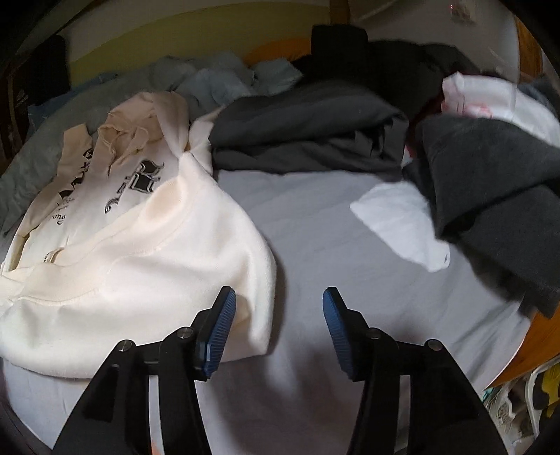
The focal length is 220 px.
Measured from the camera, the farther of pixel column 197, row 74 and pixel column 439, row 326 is pixel column 197, row 74.
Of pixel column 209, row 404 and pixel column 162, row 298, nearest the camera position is pixel column 209, row 404.
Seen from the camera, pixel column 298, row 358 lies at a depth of 0.123 meters.
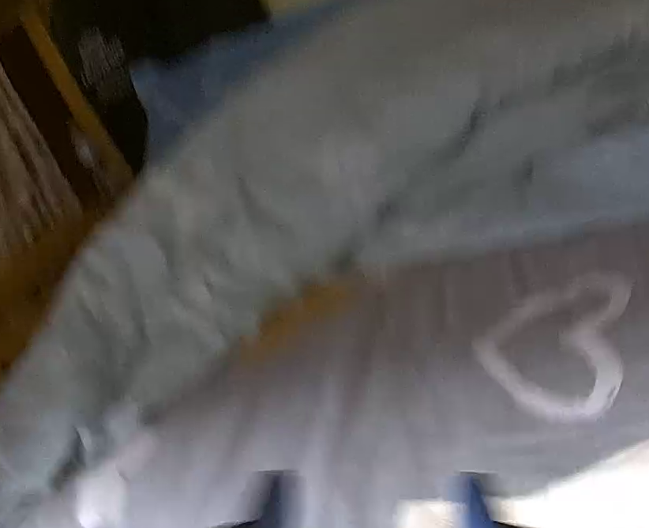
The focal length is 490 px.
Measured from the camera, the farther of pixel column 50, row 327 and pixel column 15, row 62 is pixel column 15, row 62.
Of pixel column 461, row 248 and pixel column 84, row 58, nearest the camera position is pixel column 461, row 248.
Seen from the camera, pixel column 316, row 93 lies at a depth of 0.581 meters.
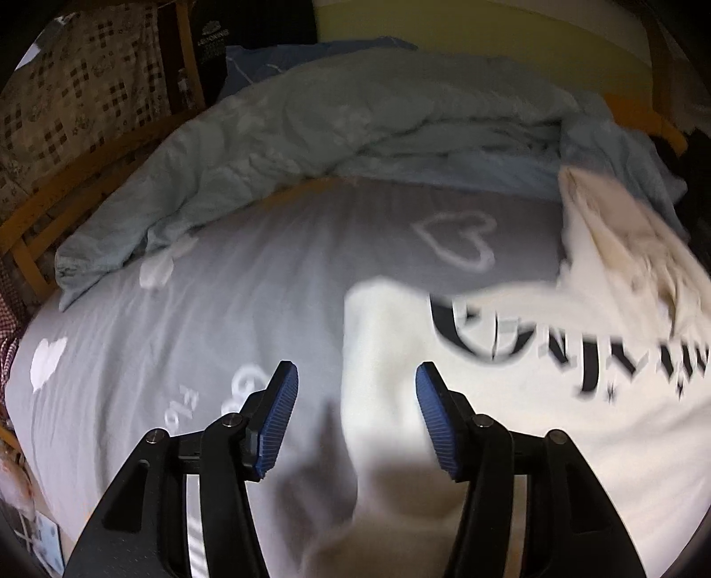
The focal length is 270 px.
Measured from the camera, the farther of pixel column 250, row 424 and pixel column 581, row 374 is pixel column 581, row 374.
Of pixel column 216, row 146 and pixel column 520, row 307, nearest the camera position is pixel column 520, row 307.
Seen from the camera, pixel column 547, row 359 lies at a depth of 0.157 meters.
